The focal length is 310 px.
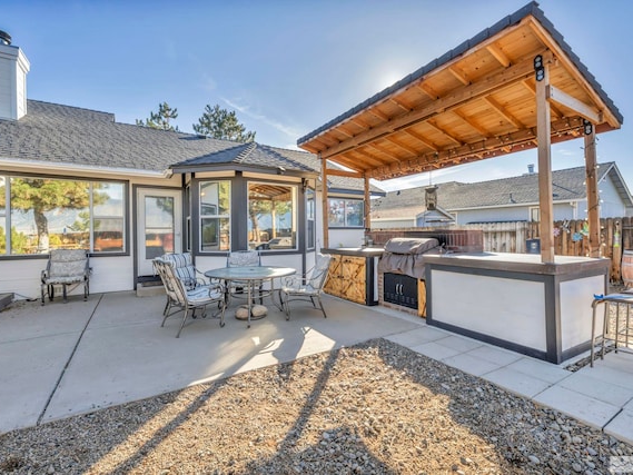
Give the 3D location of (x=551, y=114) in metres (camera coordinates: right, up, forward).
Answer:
(3.36, 1.77, 4.33)

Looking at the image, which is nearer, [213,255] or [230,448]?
[230,448]

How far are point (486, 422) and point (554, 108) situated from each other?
13.8 ft

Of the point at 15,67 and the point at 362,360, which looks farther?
the point at 15,67

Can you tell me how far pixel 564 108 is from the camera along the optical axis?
13.3 ft

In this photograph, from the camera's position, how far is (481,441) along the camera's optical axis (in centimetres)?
191

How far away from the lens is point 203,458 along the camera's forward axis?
5.91 ft

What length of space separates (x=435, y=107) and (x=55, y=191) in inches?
292

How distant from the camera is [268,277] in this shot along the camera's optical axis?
4559mm

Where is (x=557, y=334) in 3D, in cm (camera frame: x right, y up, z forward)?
(237, -95, 297)

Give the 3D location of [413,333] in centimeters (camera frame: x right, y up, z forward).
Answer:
(128, -126, 402)

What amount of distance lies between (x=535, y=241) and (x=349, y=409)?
8011 mm

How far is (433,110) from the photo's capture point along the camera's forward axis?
4103mm

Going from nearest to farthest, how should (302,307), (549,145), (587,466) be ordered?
(587,466) < (549,145) < (302,307)

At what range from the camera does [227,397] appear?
250 cm

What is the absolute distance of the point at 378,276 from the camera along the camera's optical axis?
218 inches

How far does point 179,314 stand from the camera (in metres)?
5.11

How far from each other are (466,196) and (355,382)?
57.1ft

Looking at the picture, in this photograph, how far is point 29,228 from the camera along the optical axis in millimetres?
6262

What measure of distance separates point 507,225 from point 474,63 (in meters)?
7.42

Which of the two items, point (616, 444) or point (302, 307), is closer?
point (616, 444)

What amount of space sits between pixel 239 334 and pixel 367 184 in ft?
15.5

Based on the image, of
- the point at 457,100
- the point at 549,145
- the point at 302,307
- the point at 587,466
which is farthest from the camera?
the point at 302,307
